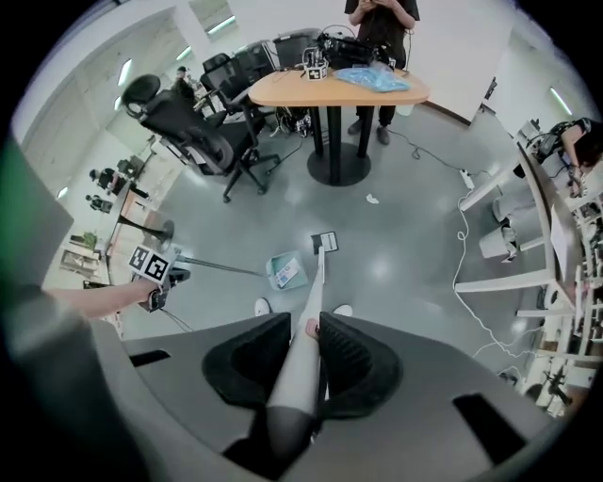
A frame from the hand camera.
<question>Straight-line distance, the scrap at column 372, row 199 to pixel column 311, row 234 (centimeters)?</question>
<answer>58</answer>
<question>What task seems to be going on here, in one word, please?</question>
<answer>Sweeping</answer>
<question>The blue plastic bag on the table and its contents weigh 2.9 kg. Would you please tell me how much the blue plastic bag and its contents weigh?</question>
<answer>2.9 kg</answer>
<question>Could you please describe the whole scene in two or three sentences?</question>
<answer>This is a fisheye view of an office or workshop with a grey floor, where a gripper holds a long pale pole reaching down towards a small dark and white item on the floor. A light blue dustpan-like tray lies beside it, and a hand-held device with black-and-white markers is at the left. Further back are black office chairs, a wooden-topped table with a blue plastic bag on it, and a few people.</answer>
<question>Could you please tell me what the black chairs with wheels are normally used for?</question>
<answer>Sitting at a desk</answer>
<question>Could you check if the scrap at column 372, row 199 is closer to the camera than 50 centimetres?</question>
<answer>No</answer>
